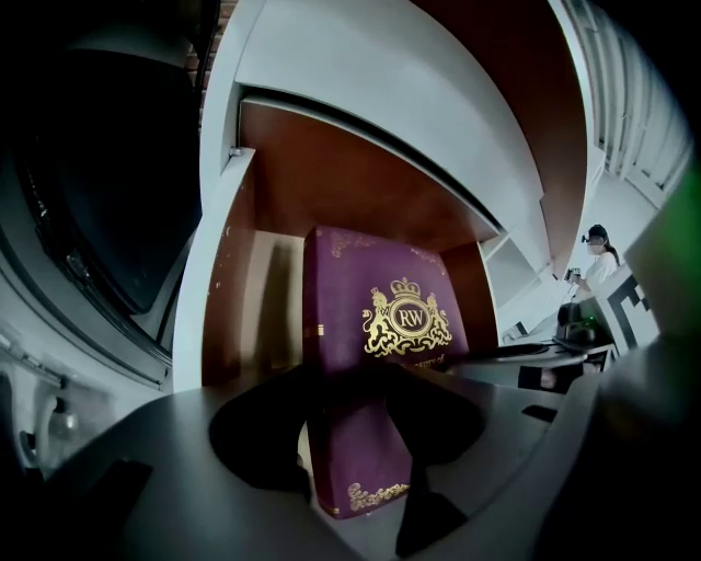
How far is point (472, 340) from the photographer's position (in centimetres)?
19.6

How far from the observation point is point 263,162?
0.290ft

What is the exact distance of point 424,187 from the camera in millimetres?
116

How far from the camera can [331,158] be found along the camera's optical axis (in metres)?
0.092

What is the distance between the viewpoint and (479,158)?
87mm

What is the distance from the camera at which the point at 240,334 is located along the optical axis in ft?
0.430

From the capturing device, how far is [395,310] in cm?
12.1

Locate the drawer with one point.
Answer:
(222,285)

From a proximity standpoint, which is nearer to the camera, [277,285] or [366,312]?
[366,312]

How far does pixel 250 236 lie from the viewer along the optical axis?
0.135 meters

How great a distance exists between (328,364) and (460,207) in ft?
0.575

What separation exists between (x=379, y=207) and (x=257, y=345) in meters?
0.170

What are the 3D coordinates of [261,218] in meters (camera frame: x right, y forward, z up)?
(-0.088, 0.146, 0.061)

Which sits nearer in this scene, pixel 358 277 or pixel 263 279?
pixel 358 277

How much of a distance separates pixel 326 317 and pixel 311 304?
1.4 cm

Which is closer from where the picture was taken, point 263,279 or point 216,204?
point 216,204

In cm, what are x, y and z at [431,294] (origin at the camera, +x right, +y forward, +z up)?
(7.1, 13.7, -1.2)

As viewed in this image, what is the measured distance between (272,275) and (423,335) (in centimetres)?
15.2
